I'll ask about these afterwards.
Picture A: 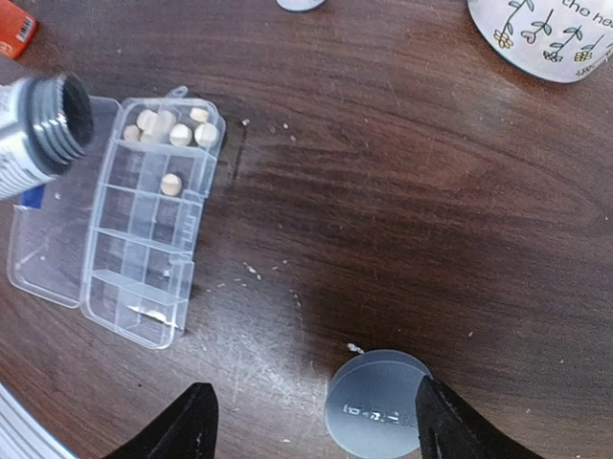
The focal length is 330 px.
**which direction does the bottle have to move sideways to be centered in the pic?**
Right

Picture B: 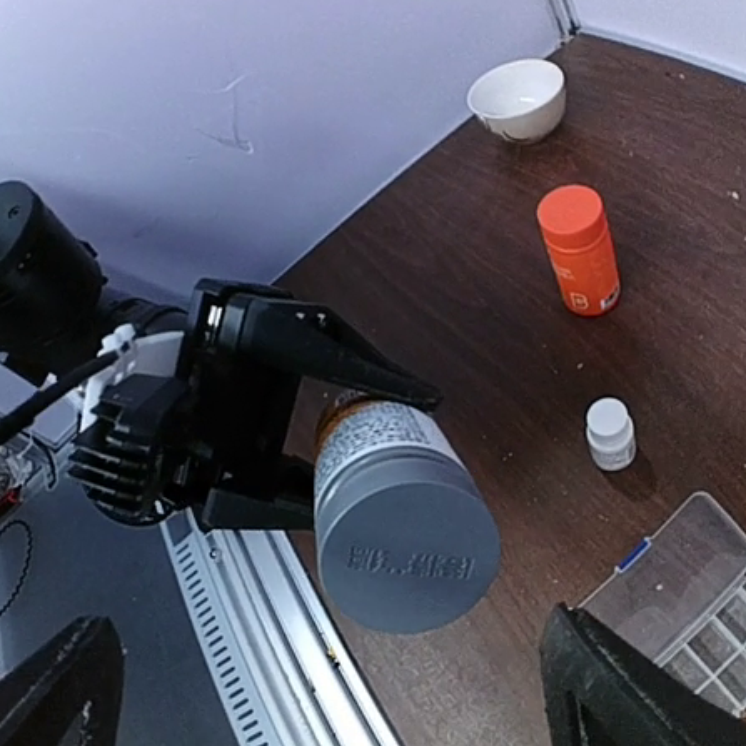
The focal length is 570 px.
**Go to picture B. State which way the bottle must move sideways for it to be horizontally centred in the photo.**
Left

